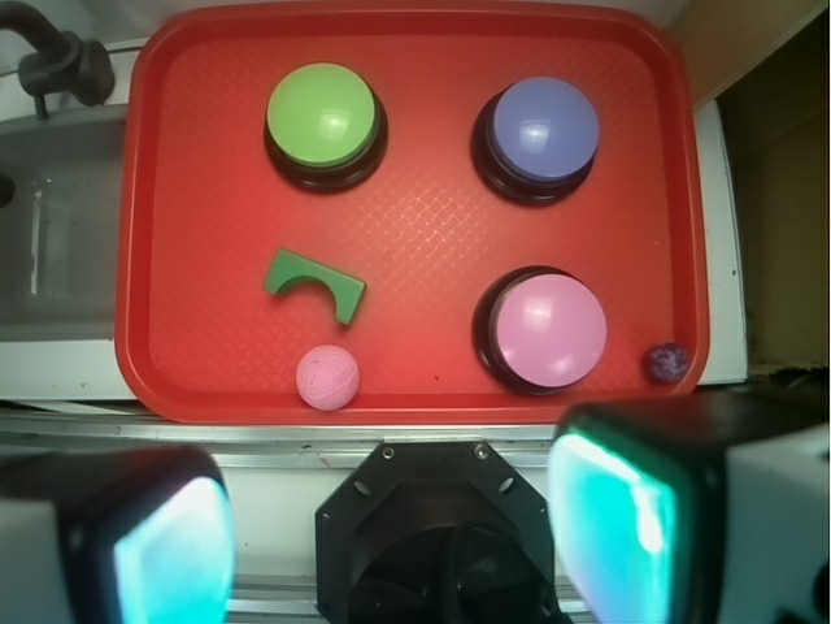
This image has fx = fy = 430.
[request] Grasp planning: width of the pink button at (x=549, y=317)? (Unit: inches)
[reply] about 2.7 inches
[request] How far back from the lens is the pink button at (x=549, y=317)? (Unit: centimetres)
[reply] about 26.0 centimetres
